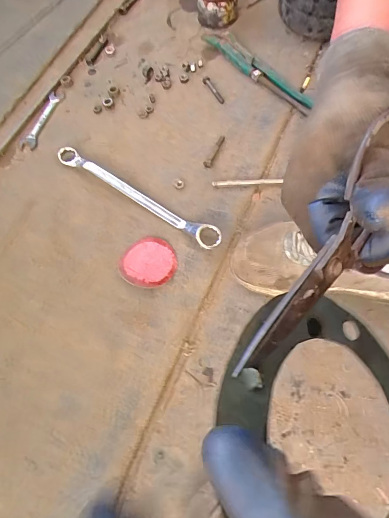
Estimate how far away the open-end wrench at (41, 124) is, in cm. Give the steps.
Edges: (61, 91), (28, 148)
True size parallel to the image plane ≈ 14.6 cm
Size in pixels = sqrt((61 - 28)^2 + (148 - 91)^2) = 66 px
Focal length ≈ 350 px
Distance from the camera = focal length * true size / size in pixels = 350 * 14.6 / 66 = 77.4 cm
